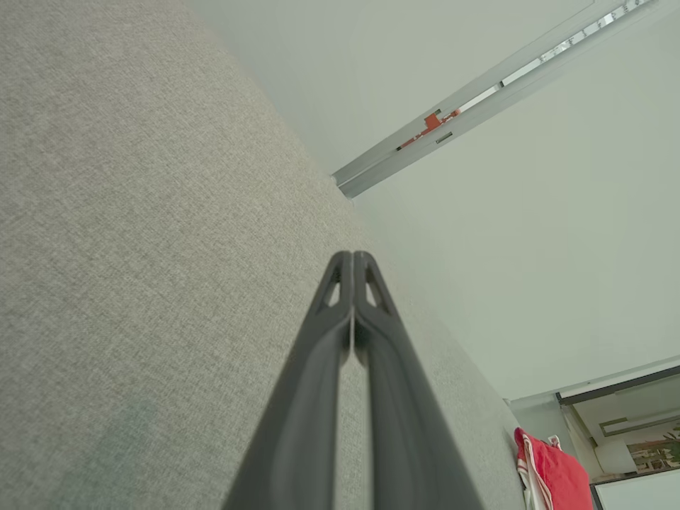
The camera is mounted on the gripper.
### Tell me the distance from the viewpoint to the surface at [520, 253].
It's about 32.9 inches away.

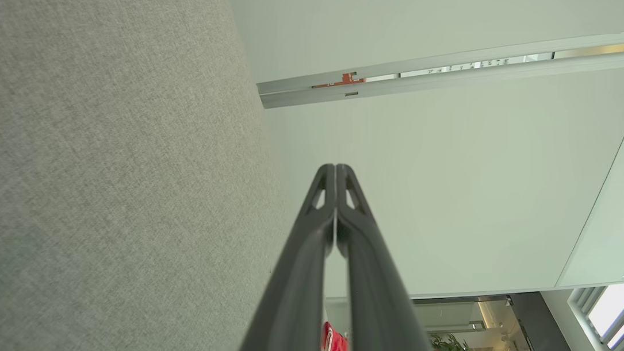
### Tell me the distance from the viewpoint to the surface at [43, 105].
It's about 5.2 inches away.

